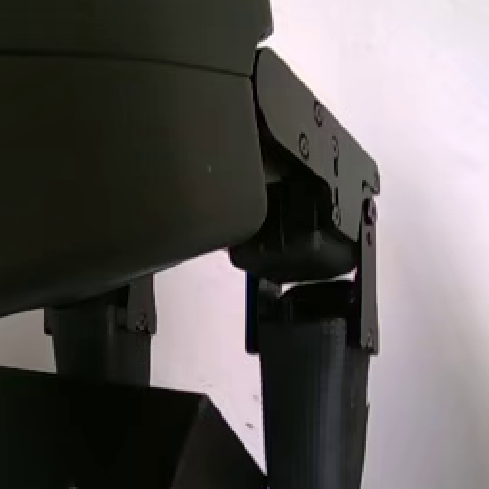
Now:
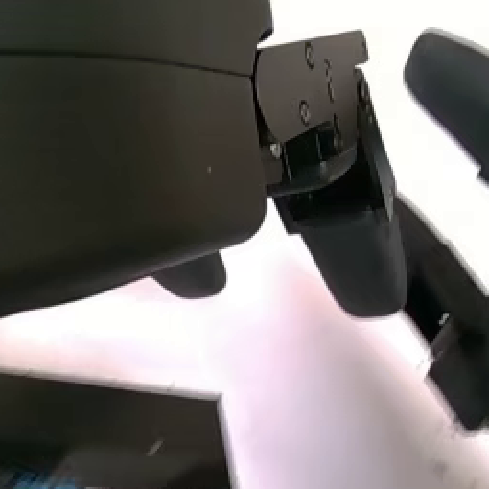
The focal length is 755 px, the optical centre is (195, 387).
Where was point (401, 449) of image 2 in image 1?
out of view
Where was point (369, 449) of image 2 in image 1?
out of view
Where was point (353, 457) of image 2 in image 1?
out of view
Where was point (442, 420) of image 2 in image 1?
out of view
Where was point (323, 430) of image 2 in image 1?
[393, 471]
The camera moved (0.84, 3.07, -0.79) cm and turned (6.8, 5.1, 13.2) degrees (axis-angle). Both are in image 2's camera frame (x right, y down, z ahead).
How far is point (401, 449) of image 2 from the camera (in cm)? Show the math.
Match in image 1: out of view, so can't triangulate
Depth by eye ~ 27.4 cm
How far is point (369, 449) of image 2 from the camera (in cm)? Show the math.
Match in image 1: out of view, so can't triangulate
Depth by eye ~ 26.9 cm
